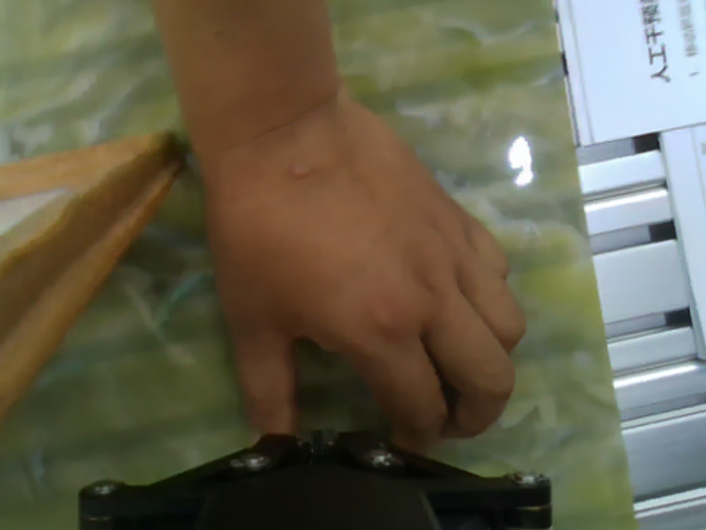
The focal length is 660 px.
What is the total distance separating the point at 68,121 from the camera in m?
0.274

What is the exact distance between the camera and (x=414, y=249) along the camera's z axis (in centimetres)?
23.2

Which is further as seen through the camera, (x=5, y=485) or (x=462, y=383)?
(x=5, y=485)

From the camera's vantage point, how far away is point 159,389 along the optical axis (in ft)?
0.942

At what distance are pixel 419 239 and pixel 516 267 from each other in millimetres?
78

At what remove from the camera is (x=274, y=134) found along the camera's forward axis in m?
0.222

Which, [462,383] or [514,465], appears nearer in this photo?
[462,383]

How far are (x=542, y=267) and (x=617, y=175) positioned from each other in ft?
0.168

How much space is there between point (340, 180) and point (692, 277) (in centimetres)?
17.4

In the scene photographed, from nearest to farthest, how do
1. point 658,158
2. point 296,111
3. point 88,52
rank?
point 296,111, point 88,52, point 658,158

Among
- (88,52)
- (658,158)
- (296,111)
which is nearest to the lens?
(296,111)

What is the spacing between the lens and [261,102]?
0.216m

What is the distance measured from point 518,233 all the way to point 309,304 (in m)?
0.114

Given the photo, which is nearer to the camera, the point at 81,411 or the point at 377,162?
the point at 377,162

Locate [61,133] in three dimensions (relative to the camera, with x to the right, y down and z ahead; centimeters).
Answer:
(-12.2, -5.5, 27.4)

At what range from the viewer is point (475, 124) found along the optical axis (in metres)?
0.287

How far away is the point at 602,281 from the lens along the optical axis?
0.981ft

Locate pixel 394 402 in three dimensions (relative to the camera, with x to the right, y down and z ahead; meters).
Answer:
(0.015, 0.048, 0.235)

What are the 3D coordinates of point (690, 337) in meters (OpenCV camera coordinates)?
(0.151, 0.032, 0.304)

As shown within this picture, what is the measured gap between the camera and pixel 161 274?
0.283 meters

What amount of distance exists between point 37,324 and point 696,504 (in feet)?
1.009

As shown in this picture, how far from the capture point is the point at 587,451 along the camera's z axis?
0.304 m

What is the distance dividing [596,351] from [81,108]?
246 mm
